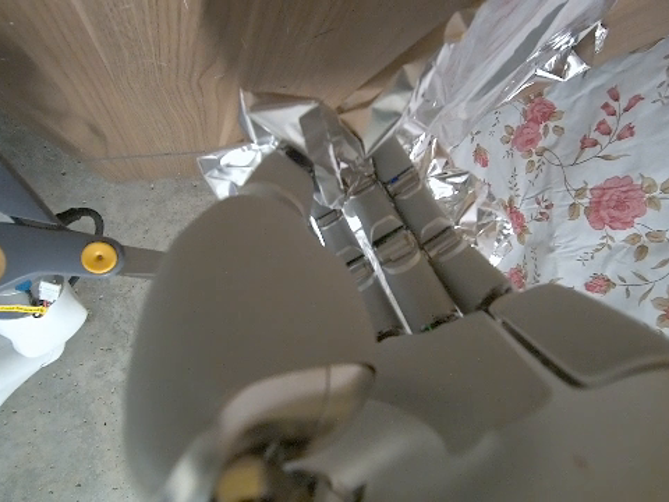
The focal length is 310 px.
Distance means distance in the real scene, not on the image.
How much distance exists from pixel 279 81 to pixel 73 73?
7.06 inches

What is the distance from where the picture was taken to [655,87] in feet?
1.382

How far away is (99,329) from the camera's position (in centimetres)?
71.9

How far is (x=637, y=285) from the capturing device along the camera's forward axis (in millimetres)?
478

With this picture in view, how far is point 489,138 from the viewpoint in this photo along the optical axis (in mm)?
684

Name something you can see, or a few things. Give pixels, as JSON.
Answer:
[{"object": "foil", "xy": [489, 84]}]

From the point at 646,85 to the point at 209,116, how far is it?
1.988ft

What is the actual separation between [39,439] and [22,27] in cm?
82.5

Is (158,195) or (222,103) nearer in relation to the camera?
(222,103)

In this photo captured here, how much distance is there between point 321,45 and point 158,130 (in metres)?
0.269

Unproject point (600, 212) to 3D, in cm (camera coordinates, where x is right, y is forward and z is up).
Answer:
(44.7, 51.0, 5.9)

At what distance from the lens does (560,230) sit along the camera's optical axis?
1.869 ft

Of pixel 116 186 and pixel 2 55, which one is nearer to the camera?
pixel 2 55

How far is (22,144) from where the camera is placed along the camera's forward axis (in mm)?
657

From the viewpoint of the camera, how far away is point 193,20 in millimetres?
229

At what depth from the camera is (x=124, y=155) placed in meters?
0.521

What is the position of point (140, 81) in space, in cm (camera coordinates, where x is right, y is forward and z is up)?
(-18.1, 29.9, 14.5)
